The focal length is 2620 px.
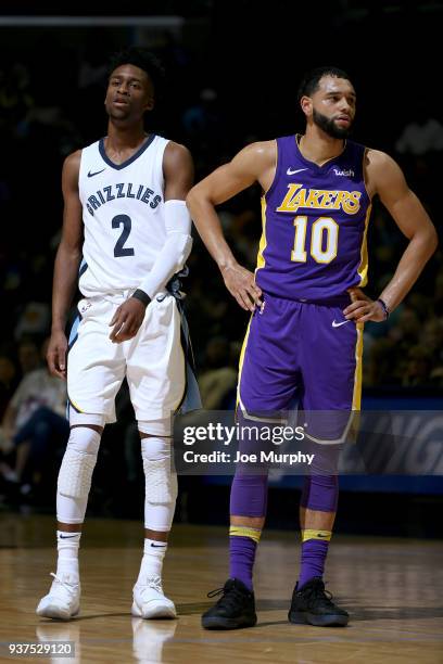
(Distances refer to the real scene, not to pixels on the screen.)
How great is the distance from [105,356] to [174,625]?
1129mm

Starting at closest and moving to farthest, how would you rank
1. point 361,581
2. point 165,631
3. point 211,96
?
point 165,631 → point 361,581 → point 211,96

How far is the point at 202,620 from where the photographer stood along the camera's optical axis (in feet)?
30.2

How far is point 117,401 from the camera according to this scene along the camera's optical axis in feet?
74.3

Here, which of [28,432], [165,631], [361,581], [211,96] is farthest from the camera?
[211,96]

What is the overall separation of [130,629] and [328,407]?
119 centimetres

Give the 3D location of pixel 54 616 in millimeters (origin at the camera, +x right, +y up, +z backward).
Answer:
(-597, -1022, -9383)

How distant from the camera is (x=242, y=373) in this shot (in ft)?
32.2

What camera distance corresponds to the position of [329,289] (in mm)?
9672

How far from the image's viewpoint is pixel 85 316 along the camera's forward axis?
33.2ft

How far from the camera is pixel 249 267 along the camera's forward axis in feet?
80.6

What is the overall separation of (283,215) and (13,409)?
14.1 meters

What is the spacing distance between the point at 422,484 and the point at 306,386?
9.15 metres

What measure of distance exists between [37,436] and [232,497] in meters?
13.0

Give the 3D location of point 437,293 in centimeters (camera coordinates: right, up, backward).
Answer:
(182, 32, -2205)

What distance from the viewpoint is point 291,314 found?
9.67m

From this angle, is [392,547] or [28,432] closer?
[392,547]

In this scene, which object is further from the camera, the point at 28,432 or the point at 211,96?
the point at 211,96

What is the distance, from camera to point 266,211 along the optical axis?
9914 millimetres

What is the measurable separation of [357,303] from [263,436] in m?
0.60

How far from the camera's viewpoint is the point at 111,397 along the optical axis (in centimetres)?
992

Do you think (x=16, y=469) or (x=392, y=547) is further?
(x=16, y=469)

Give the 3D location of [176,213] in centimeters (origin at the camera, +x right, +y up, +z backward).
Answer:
(-17, 46, -1006)
